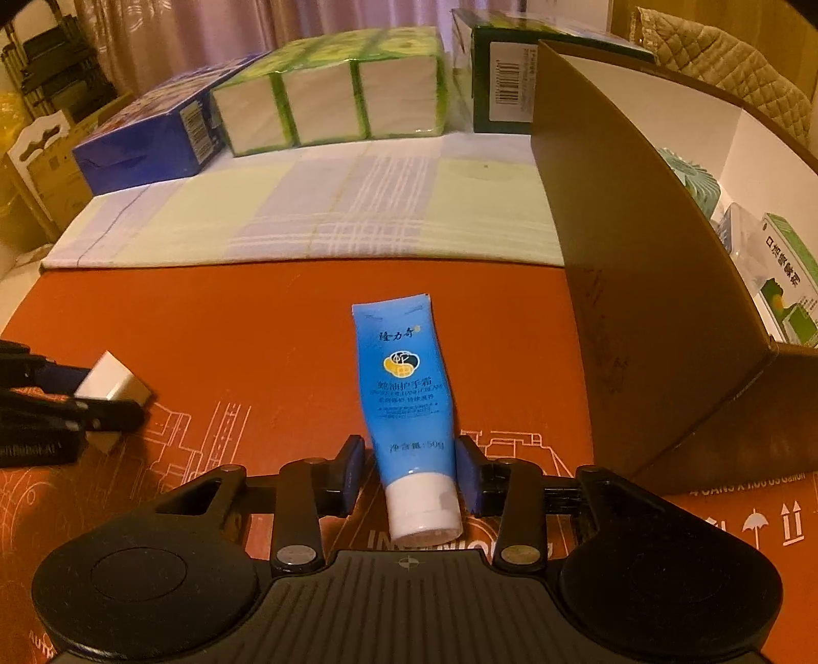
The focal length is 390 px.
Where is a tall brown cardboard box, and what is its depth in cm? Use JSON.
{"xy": [697, 400], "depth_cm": 8.2}
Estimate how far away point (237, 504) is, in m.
0.076
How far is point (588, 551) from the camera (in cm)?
5.5
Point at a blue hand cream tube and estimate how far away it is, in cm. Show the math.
Location: (402, 374)
Opposite edges: (368, 429), (452, 416)
Span in the image = sqrt((452 - 368)**2 + (429 - 416)**2) = 85 px
Actual span ~ 3.3 cm
Depth = focal length * actual span / span in the image = 390 * 3.3 / 85 = 15.1 cm
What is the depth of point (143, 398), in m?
0.189
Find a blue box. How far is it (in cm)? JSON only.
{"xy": [166, 135], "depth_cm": 31.7}
